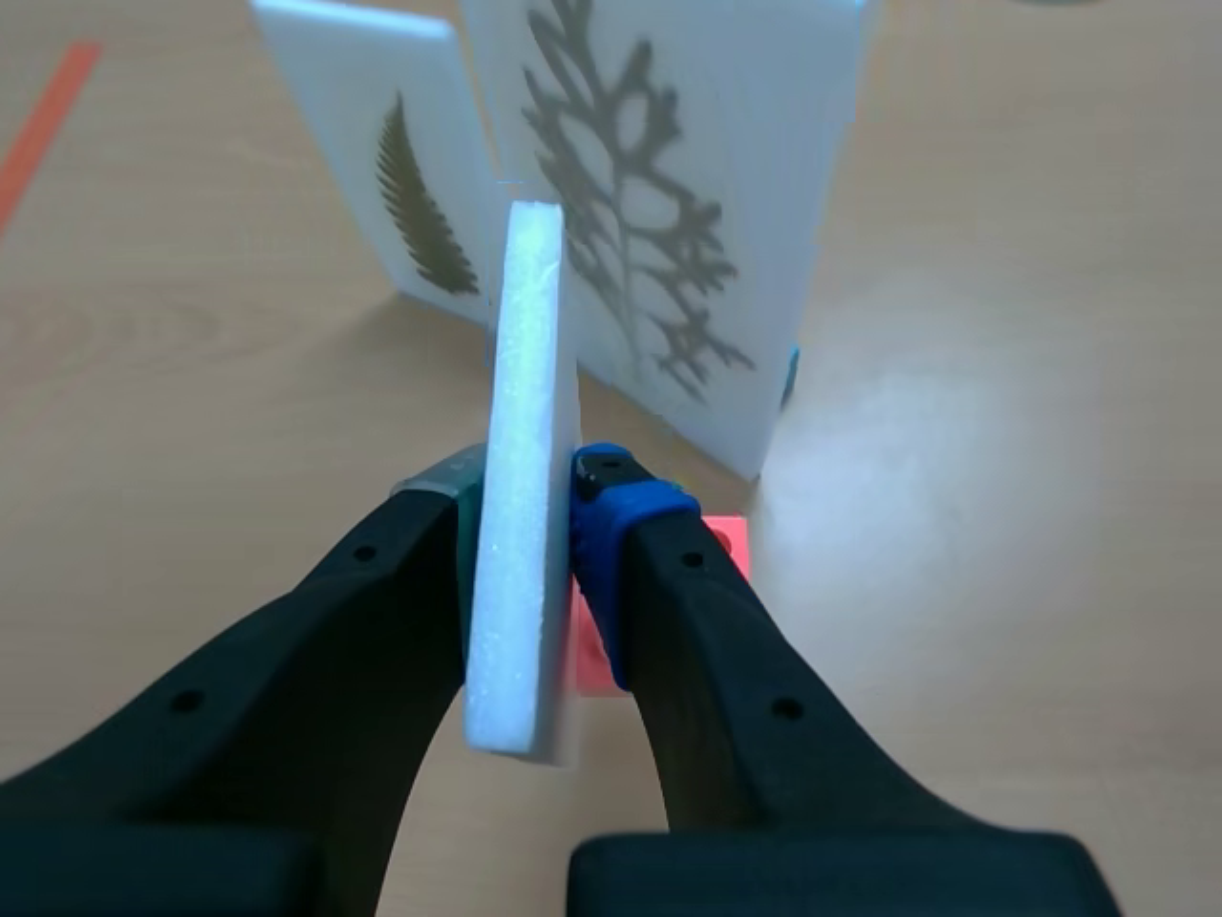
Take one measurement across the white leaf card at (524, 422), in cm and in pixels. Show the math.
Real size ≈ 7.0 cm
Edge pixels: (518, 755), (529, 203)
Apparent size = √((529 − 518)² + (755 − 203)²) = 552 px
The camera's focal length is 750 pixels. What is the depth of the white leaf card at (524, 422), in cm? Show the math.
Distance from the camera = focal length × real size ÷ apparent size = 750 × 7.0 ÷ 552 = 9.5 cm
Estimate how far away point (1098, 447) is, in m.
0.224
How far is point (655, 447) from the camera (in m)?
0.241
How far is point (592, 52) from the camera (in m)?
0.142
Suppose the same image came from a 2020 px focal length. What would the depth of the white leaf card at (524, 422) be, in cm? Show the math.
Distance from the camera = focal length × real size ÷ apparent size = 2020 × 7.0 ÷ 552 = 25.6 cm
